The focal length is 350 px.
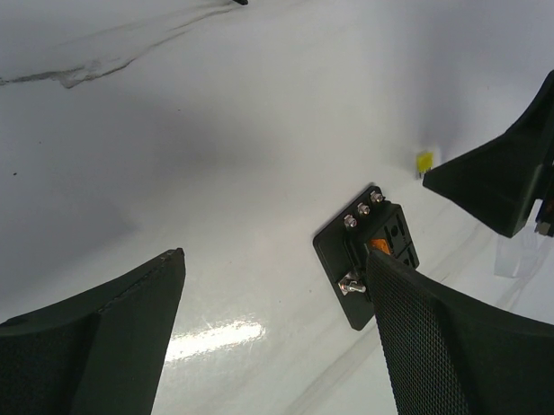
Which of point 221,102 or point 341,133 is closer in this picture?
point 221,102

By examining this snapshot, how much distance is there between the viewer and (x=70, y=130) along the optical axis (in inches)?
5.73

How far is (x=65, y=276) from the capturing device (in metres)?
0.148

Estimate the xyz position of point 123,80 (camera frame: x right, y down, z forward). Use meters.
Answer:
(-0.068, -0.057, 0.156)

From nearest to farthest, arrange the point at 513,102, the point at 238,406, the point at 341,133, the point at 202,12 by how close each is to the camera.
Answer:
the point at 202,12 < the point at 238,406 < the point at 341,133 < the point at 513,102

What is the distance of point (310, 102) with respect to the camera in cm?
21.9

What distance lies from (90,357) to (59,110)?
0.358 feet

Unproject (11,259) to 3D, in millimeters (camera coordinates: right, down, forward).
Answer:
(-105, 20, 137)

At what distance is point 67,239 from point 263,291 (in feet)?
0.355

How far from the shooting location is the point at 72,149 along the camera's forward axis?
0.480ft

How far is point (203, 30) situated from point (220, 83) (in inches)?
1.05

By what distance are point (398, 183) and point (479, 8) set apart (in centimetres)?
19.8

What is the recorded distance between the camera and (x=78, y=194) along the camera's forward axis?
14.9cm

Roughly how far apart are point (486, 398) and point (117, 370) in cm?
8.5

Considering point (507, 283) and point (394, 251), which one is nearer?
point (394, 251)

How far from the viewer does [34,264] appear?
0.142 m

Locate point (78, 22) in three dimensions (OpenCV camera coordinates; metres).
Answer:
(-0.082, -0.077, 0.144)

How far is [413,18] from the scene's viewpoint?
273 mm

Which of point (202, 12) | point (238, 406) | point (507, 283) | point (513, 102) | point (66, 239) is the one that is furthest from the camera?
point (507, 283)

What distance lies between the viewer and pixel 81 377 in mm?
73

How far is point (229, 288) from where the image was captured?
0.196m

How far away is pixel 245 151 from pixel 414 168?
0.159 m

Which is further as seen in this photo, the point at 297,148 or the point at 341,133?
the point at 341,133
